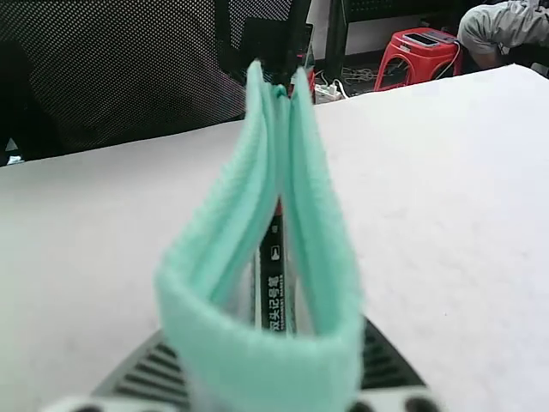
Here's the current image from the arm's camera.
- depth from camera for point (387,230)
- 32.0cm
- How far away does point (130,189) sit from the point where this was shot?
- 38.9cm
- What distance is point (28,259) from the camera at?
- 32.6cm
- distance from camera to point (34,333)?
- 27.2cm
